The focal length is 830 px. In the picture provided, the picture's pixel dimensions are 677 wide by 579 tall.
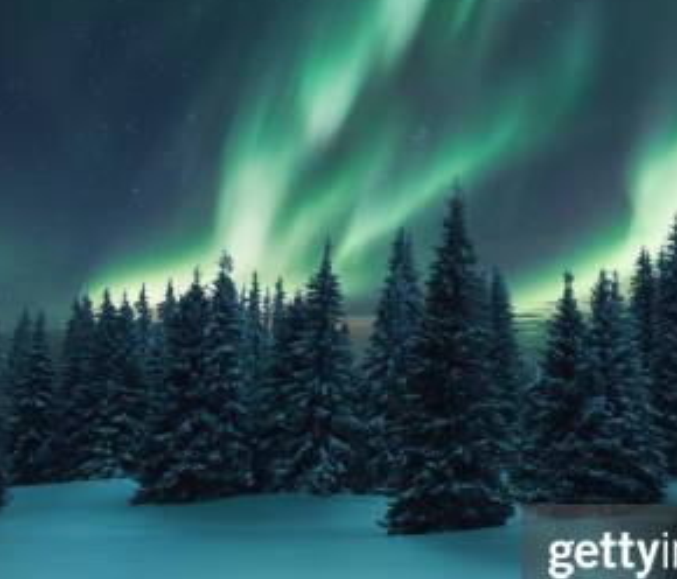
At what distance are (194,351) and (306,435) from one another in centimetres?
582

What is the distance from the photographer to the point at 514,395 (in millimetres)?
44594

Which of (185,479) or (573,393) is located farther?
(185,479)

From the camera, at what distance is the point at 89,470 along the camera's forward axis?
46124mm

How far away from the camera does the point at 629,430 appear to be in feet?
81.5

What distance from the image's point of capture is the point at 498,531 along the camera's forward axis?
20.9 m

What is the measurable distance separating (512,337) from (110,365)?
22.8 meters

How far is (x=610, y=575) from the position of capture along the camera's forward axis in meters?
8.16

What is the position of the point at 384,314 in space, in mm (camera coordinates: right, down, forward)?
(2382, 1348, 42421)

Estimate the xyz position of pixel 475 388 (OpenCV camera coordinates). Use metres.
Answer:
(3.88, 2.84, 23.08)

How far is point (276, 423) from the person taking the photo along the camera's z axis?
35.6 meters

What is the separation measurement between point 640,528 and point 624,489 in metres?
11.2

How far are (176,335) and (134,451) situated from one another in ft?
39.5

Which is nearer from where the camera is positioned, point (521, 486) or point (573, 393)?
point (573, 393)

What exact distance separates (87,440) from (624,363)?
31621 millimetres

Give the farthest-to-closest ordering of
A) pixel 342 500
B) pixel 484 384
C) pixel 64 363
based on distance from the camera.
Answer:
pixel 64 363
pixel 342 500
pixel 484 384

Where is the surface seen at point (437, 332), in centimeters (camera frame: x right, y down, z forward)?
(290, 130, 2390)

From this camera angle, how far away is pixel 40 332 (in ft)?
156

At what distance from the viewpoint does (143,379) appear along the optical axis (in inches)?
1873

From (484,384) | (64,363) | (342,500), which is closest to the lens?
(484,384)

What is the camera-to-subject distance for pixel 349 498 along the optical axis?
102 ft

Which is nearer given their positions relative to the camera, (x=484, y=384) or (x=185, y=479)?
(x=484, y=384)

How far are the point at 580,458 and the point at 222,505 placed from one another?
13.8 m
